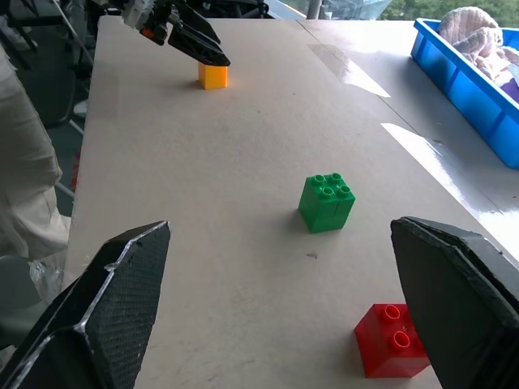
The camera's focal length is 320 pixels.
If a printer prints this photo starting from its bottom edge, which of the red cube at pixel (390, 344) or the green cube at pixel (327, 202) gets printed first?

the red cube

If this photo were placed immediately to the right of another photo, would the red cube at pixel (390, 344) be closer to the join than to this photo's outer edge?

no

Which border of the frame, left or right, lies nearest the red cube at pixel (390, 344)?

right

